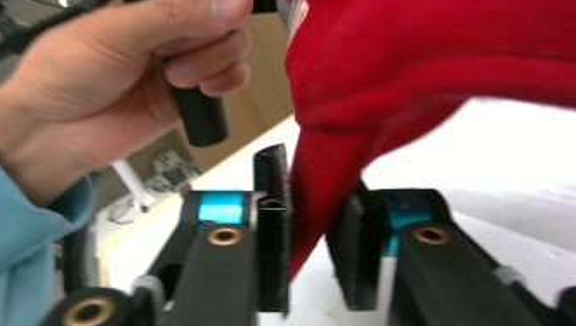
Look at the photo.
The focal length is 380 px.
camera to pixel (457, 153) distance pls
32.4 cm
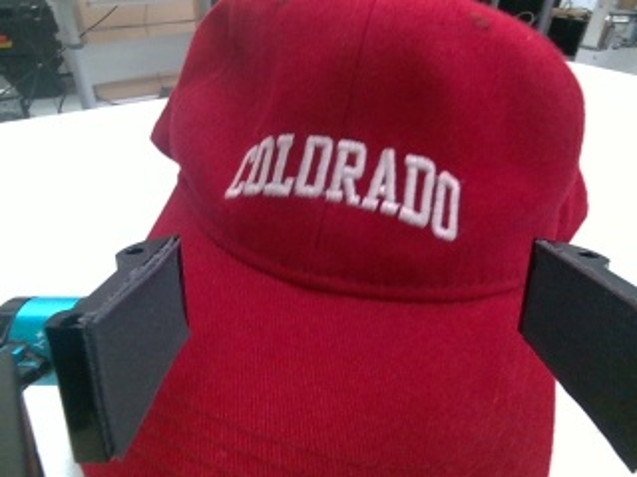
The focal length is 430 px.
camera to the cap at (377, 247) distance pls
12.4 cm
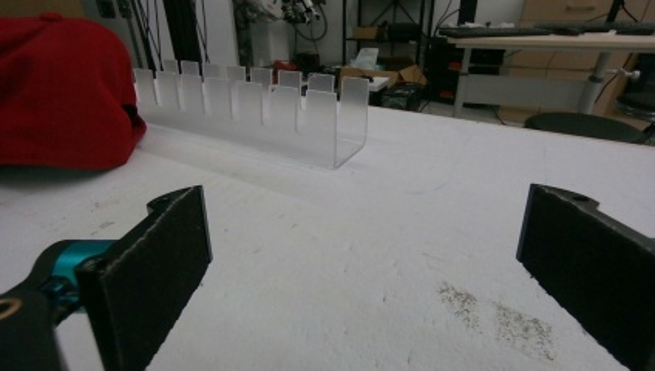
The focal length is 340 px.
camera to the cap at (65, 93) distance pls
26.3 cm
